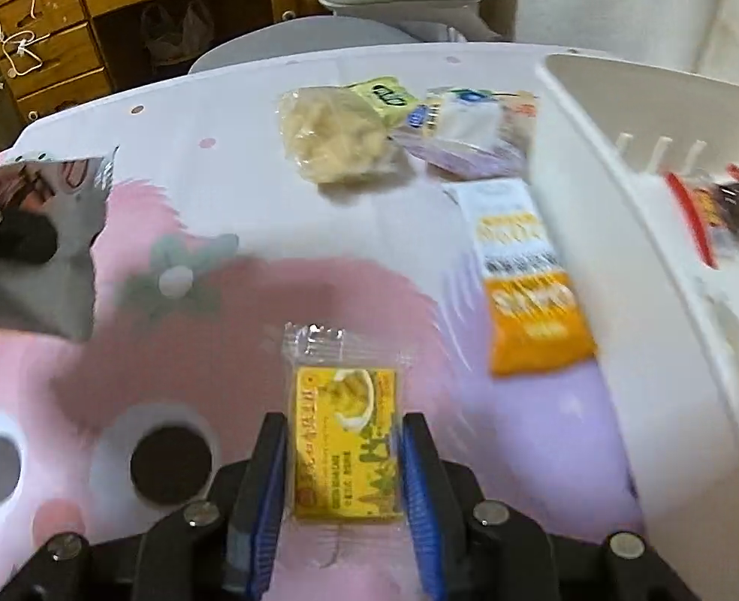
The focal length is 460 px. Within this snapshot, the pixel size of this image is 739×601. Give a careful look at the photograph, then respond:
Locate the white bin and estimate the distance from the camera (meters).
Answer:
[628, 210], 0.157 meters

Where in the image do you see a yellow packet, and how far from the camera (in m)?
(348, 436), 0.108 m

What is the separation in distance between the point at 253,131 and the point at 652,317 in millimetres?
289

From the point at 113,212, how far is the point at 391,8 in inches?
15.57

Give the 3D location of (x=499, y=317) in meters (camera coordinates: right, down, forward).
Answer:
(0.059, 0.008, 0.202)

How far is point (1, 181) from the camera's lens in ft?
0.431

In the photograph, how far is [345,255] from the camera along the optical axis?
0.812 feet

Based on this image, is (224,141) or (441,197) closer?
(441,197)

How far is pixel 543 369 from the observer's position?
0.202m

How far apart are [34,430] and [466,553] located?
0.228 meters

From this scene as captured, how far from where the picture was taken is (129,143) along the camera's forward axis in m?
0.323

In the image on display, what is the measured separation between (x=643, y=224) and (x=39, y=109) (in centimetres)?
149.6

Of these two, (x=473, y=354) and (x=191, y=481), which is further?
(x=473, y=354)

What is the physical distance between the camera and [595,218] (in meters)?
0.186

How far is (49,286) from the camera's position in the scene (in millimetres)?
127

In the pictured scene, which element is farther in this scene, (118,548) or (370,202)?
(370,202)

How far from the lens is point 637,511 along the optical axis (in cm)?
16.4

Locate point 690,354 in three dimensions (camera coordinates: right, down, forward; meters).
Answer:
(0.108, 0.018, 0.126)

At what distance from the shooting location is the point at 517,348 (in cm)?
19.6
